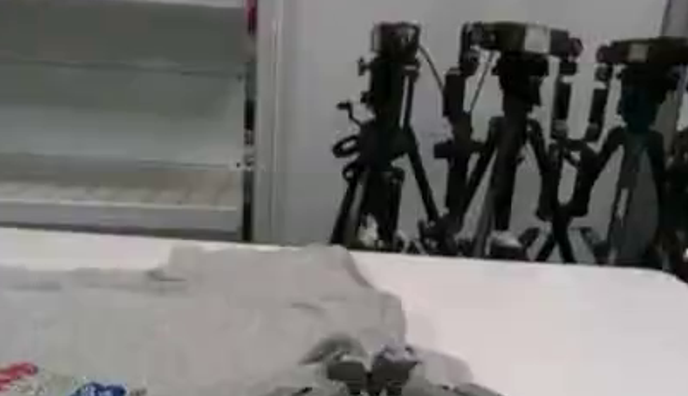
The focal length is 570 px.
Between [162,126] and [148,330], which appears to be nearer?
[148,330]

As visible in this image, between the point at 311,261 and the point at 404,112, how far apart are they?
0.463 m

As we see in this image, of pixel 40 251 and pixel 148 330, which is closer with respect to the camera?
pixel 148 330

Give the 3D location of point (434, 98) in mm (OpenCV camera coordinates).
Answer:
(239, -258, 1523)

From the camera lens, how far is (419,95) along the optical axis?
1524mm

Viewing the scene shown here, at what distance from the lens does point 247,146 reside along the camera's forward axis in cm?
85.3

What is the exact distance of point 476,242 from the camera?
1.115 metres

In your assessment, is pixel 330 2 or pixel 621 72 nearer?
pixel 621 72

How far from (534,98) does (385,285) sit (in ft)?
2.454

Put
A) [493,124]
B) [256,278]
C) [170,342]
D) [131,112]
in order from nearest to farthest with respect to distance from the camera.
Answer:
[170,342]
[256,278]
[493,124]
[131,112]

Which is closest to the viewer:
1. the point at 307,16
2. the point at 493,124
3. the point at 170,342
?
the point at 170,342

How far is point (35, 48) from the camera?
1258mm

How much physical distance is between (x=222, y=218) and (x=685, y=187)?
908mm

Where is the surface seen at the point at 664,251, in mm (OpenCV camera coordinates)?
(626, 104, 1088)

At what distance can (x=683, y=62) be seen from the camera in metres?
1.070

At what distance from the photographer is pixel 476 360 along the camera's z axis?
37.8cm

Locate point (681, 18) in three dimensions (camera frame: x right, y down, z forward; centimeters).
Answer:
(91.4, -48.4, 156.1)

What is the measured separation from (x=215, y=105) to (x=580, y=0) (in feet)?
3.288

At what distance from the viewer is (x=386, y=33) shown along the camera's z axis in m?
1.024

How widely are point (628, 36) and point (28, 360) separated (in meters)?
1.664

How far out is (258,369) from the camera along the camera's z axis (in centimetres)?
35.0

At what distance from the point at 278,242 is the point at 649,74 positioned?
960 mm

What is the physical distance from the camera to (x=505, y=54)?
112.5 centimetres
